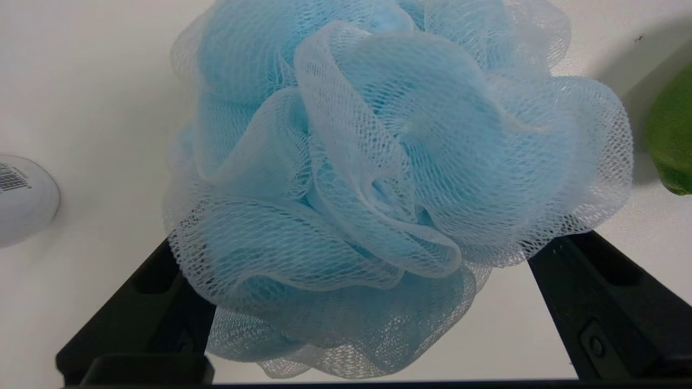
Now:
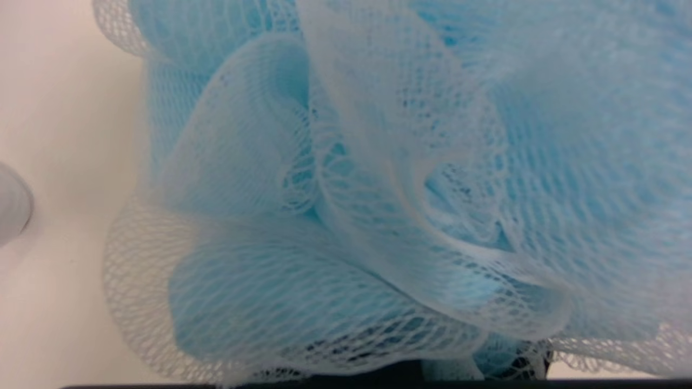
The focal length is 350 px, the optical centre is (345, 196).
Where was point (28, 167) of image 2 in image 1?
[55, 164]
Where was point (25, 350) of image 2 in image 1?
[46, 336]
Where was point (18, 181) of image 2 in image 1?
[47, 177]
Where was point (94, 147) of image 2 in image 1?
[116, 146]
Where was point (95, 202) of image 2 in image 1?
[115, 195]
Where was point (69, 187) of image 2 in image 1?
[92, 182]
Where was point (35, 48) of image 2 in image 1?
[65, 59]
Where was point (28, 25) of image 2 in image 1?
[60, 39]
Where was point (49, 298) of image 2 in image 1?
[70, 286]
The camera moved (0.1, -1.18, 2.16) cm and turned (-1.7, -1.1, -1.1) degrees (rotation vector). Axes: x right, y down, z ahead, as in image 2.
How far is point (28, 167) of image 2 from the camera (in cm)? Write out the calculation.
Match in image 1: (55, 164)
Lens distortion: small
Without the rotation = (55, 164) rotated by (1.7, 1.1, 1.1) degrees = (66, 149)
Parallax in x = 66 - 28 = 38 px
Pixels from centre = 66 - 345 = -279 px
Depth = (focal length * move right - pixels from centre * move ahead) / parallax = (350 * 0.1 - (-279) * 2.16) / 38 = (35 - (-602.64)) / 38 = 637.64 / 38 = 16.8 cm
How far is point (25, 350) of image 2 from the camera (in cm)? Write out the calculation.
Match in image 1: (46, 336)
Lens distortion: small
Without the rotation = (46, 336) rotated by (1.7, 1.1, 1.1) degrees = (58, 316)
Parallax in y = 316 - 350 = -34 px
Pixels from centre = 316 - 196 = 120 px
Depth = (focal length * move down - pixels from centre * move ahead) / parallax = (350 * (-1.18) - 120 * 2.16) / (-34) = (-413 - 259.2) / (-34) = -672.2 / (-34) = 19.8 cm
